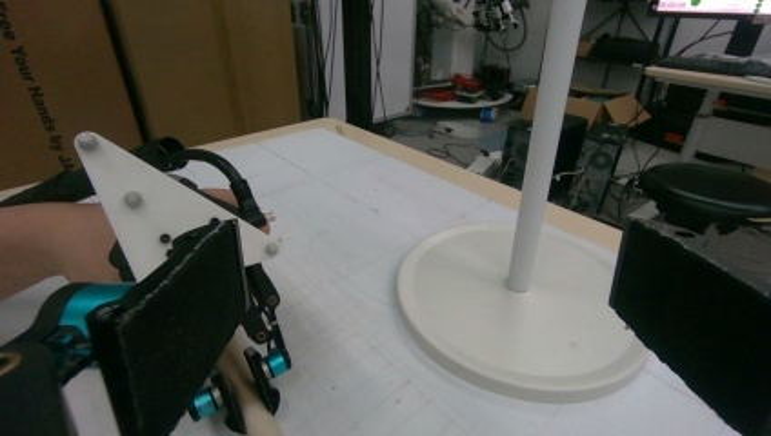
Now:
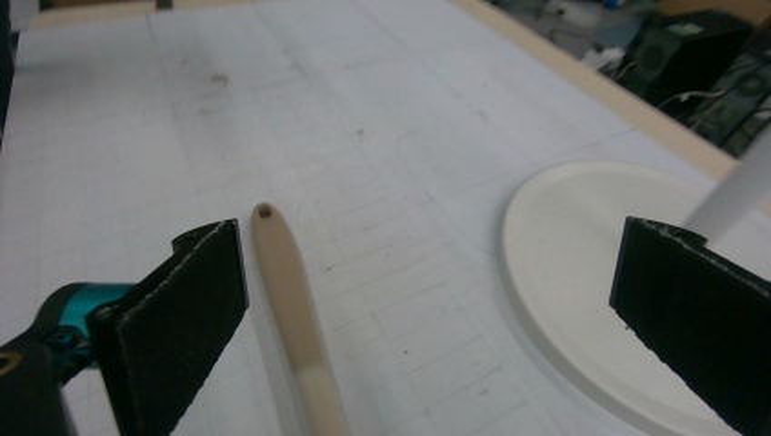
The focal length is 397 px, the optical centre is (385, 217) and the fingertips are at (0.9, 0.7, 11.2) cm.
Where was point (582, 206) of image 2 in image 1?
[456, 258]
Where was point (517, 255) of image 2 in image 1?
[410, 300]
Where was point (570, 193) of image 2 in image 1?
[446, 251]
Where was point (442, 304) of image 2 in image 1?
[358, 348]
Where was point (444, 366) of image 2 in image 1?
[365, 390]
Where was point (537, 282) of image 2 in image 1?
[427, 315]
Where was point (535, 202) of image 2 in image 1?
[420, 261]
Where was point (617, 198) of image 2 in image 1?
[481, 248]
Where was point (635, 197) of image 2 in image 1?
[495, 244]
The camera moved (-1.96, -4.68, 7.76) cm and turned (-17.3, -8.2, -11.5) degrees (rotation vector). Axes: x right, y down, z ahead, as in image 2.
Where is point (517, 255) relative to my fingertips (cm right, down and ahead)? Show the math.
Match in image 1: (410, 300)
Lens distortion: small
Without the rotation = (410, 300) rotated by (17.3, 8.2, 11.5) degrees = (462, 189)
Parallax in y = 189 - 255 = -66 px
Pixels from centre = 189 - 217 = -28 px
Depth = (focal length · move down - pixels from centre · move ahead) / parallax = (397 · (-4.68) - (-28) · 7.76) / (-66) = (-1857.96 - (-217.28)) / (-66) = -1640.68 / (-66) = 24.9 cm
Right of the camera = (x - centre x) · depth / focal length = (517 - 385) · 24.9 / 397 = 8.3 cm
Down from the camera = (y - centre y) · depth / focal length = (255 - 217) · 24.9 / 397 = 2.4 cm
Offset = (right, down, depth) - fingertips = (8.3, 2.4, 24.9) - (0.9, 0.7, 11.2) = (7.4, 1.7, 13.7) cm
Between the fingers? no
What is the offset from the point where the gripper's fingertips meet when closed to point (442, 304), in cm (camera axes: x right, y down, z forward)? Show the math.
Match in image 1: (358, 348)
Lens distortion: small
Without the rotation = (358, 348) rotated by (17.3, 8.2, 11.5) degrees = (402, 222)
Parallax in y = 222 - 304 = -82 px
Pixels from centre = 222 - 217 = 5 px
Depth = (focal length · move down - pixels from centre · move ahead) / parallax = (397 · (-4.68) - 5 · 7.76) / (-82) = (-1857.96 - 38.8) / (-82) = -1896.76 / (-82) = 23.1 cm
Right of the camera = (x - centre x) · depth / focal length = (442 - 385) · 23.1 / 397 = 3.3 cm
Down from the camera = (y - centre y) · depth / focal length = (304 - 217) · 23.1 / 397 = 5.1 cm
Offset = (right, down, depth) - fingertips = (3.3, 5.1, 23.1) - (0.9, 0.7, 11.2) = (2.4, 4.4, 11.9) cm
Between the fingers? no
